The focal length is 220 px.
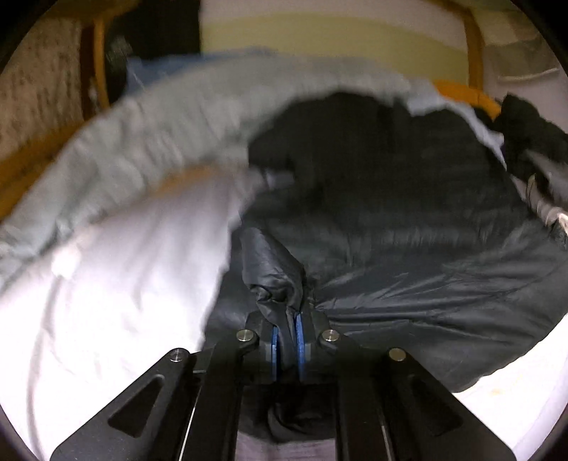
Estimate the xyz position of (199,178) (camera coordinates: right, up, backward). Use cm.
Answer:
(-15.6, 11.0, -37.9)

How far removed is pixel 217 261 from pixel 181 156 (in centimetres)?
33.1

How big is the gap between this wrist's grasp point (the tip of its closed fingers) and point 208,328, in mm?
55

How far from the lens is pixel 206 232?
23.4cm

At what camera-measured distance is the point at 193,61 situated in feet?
2.051

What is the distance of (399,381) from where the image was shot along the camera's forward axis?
0.176 feet

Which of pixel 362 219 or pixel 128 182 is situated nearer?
pixel 362 219

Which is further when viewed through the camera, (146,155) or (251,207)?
(146,155)

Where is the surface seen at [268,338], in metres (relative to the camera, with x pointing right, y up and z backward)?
(-0.006, -0.042, -0.082)

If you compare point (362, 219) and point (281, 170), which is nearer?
point (362, 219)

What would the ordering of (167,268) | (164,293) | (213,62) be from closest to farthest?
(164,293) → (167,268) → (213,62)

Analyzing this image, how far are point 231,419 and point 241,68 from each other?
678mm

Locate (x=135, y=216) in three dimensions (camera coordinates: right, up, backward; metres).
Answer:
(-0.223, 0.030, -0.277)

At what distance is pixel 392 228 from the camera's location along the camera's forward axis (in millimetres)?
197

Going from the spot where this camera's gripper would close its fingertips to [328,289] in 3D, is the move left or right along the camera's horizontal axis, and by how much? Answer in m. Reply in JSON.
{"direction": "right", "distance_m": 0.033}

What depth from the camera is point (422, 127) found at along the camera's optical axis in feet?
1.162

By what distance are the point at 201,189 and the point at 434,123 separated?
50.2 cm

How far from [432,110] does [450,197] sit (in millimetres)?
329

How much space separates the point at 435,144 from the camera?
12.68 inches

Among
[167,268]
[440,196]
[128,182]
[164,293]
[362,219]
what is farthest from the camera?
[128,182]

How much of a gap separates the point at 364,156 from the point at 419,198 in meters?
0.119

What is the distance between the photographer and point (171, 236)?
0.231 m

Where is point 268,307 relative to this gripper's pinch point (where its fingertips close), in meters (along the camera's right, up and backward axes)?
(-0.008, -0.009, 0.000)

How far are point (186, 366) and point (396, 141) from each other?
0.459m

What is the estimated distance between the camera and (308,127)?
0.325 metres

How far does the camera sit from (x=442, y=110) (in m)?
0.372

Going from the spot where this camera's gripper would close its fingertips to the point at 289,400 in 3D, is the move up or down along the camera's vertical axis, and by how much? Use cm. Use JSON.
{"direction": "down", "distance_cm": 4.5}
